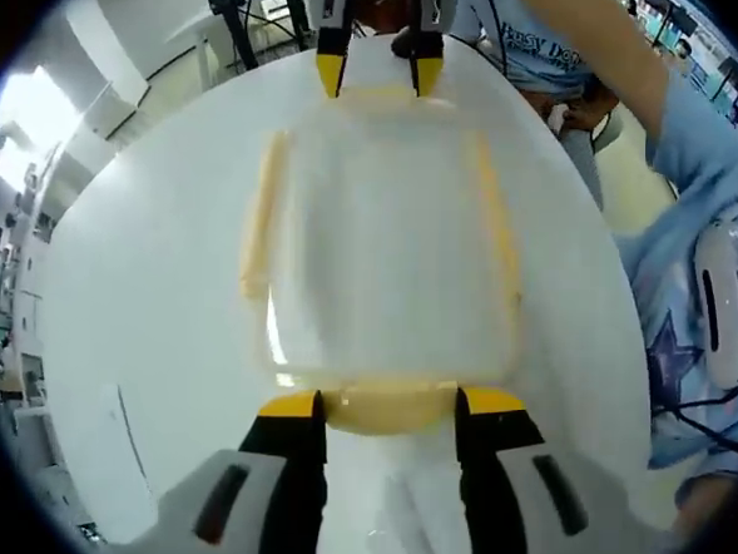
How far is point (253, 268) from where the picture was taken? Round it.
Looks like 8 inches.
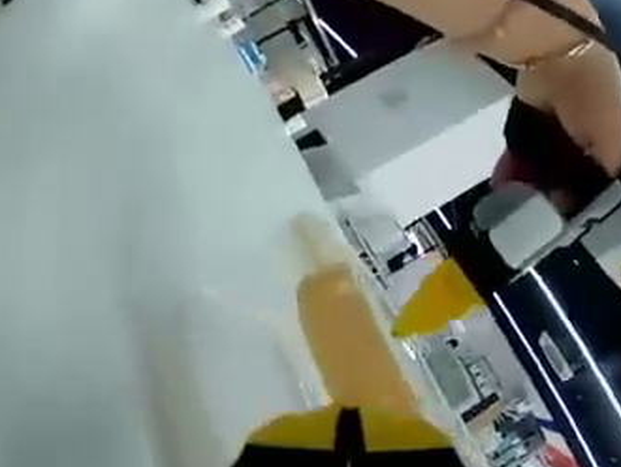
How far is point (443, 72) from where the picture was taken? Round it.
Looks like 128 inches.
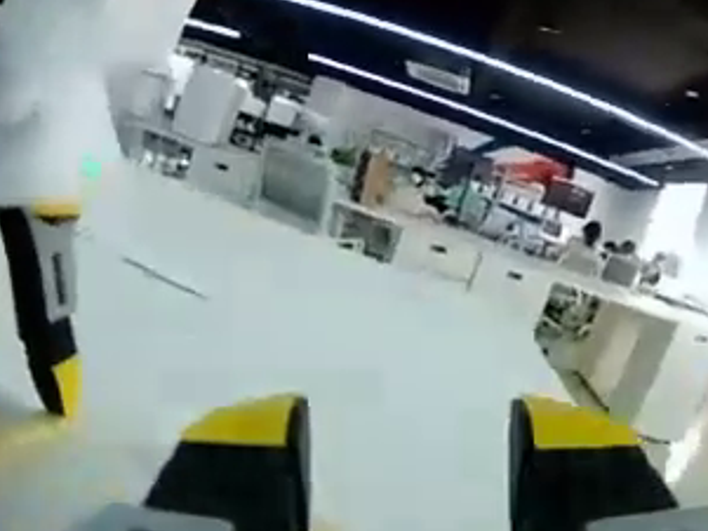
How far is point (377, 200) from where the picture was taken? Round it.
Looks like 106 inches.
